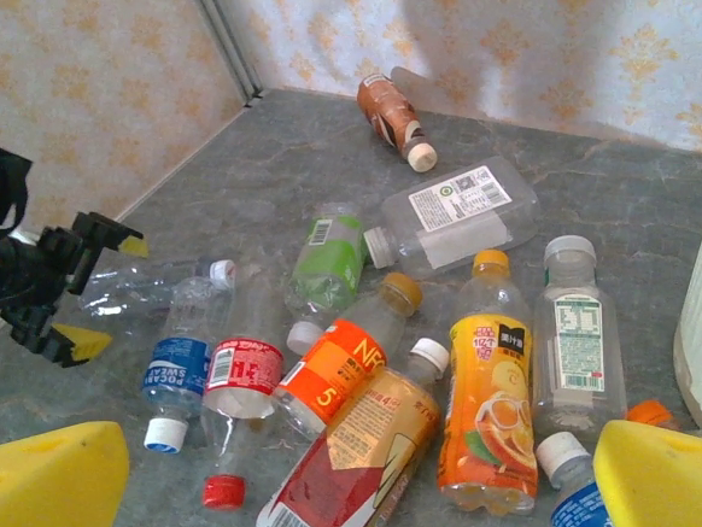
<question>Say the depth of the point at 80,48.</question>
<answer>about 66.9 cm</answer>
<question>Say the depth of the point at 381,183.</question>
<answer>about 58.2 cm</answer>
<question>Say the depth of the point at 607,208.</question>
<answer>about 46.3 cm</answer>
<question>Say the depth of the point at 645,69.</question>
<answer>about 45.7 cm</answer>
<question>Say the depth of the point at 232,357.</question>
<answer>about 39.3 cm</answer>
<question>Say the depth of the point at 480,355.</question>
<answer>about 33.7 cm</answer>
